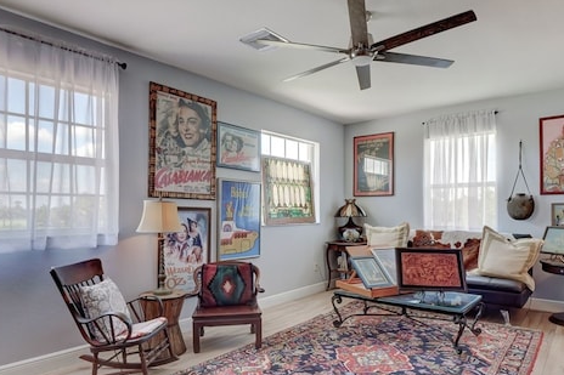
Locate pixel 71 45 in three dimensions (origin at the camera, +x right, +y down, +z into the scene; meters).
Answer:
(-1.75, -1.17, 3.16)

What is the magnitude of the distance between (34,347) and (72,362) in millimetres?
322

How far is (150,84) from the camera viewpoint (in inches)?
148

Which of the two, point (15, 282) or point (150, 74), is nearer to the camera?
point (15, 282)

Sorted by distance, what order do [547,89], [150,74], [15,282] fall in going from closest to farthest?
1. [15,282]
2. [150,74]
3. [547,89]

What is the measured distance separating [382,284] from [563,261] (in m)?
2.20

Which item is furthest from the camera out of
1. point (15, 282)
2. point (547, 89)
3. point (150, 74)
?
point (547, 89)

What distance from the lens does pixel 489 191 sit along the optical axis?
16.1ft

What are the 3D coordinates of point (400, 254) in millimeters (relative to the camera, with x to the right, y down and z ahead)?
(1150, 653, 3418)

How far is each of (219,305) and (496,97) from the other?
447cm

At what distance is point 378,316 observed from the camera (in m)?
3.94

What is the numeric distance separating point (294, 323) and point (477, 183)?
3.22m

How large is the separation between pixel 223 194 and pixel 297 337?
1.87 metres

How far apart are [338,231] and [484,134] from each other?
2.66 metres

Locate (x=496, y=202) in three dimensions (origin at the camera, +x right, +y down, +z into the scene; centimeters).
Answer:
(295, 21, 485)

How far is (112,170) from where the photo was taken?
3.33 meters

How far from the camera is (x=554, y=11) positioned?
2.76 metres

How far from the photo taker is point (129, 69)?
3.61 meters

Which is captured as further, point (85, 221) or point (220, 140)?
point (220, 140)

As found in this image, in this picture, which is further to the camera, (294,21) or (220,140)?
(220,140)

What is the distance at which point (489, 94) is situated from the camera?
4.72 m

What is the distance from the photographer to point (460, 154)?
5167 mm

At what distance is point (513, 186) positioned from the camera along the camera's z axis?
4.75 m
